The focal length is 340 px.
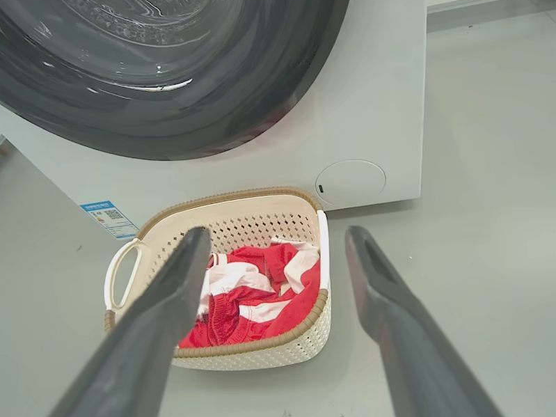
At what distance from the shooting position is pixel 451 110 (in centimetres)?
74.5

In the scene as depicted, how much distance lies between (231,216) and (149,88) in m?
0.217

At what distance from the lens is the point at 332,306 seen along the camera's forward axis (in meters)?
0.518

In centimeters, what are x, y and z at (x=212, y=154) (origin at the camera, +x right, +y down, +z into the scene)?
(-9.2, -7.7, 49.2)

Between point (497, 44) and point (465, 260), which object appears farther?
point (497, 44)

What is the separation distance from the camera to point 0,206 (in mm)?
1097

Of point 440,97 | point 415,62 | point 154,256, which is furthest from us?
point 440,97

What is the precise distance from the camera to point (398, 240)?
56.2 cm

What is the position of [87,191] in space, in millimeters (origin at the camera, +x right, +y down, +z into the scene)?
(-334, -30, 609)

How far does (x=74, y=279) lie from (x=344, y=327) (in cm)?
61.1

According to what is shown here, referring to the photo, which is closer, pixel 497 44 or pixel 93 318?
pixel 93 318

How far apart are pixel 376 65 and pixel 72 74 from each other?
0.384 metres

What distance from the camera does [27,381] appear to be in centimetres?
60.0

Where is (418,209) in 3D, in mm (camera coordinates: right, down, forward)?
(248, 1, 593)

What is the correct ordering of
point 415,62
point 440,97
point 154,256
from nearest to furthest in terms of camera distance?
point 415,62 → point 154,256 → point 440,97

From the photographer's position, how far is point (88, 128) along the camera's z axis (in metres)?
0.474

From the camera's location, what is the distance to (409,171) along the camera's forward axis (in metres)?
0.538

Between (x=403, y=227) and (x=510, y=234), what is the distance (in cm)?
16.0

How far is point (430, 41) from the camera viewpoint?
0.983 m

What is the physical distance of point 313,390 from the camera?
442 millimetres

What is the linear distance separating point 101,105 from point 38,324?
51.7 cm

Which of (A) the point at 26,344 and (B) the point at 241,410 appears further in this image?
(A) the point at 26,344

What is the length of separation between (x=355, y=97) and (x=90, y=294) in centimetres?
64.5
